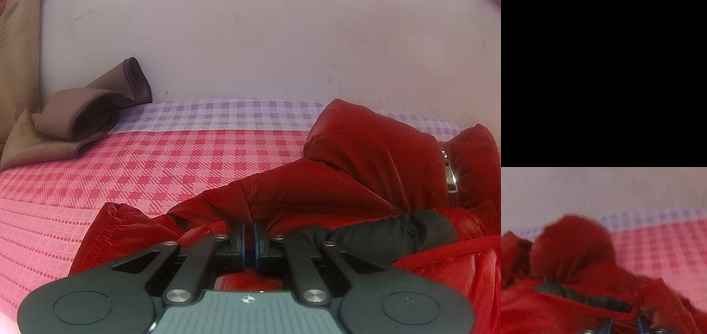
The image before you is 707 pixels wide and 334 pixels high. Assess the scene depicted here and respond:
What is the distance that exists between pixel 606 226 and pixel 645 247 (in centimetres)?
13.7

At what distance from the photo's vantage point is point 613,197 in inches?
17.35

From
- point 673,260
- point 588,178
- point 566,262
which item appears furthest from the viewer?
point 588,178

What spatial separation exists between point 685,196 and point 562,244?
27.9cm

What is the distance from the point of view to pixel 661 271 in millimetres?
277

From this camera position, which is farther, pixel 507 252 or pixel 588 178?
pixel 588 178

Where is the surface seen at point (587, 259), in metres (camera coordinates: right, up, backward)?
(-0.020, -0.011, -0.243)

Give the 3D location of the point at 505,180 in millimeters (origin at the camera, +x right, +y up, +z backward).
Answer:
(-286, 210, -510)

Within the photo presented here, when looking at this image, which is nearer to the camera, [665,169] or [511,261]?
[511,261]

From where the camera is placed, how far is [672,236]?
358 mm

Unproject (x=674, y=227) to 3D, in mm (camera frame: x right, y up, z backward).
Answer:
(141, 50, -389)

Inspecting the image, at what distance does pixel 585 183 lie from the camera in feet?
1.46

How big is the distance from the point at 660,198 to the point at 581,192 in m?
0.18

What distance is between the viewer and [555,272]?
23.8cm

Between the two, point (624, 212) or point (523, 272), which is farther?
point (624, 212)

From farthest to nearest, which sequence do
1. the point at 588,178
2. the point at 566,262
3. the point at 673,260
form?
the point at 588,178, the point at 673,260, the point at 566,262

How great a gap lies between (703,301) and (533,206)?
0.48 m

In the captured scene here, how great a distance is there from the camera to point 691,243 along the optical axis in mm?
323

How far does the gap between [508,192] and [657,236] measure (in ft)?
1.44

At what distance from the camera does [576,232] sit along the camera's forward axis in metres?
0.25

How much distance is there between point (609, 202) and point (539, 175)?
196 millimetres

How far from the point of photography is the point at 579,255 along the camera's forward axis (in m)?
0.24

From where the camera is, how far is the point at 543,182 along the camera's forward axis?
477 mm
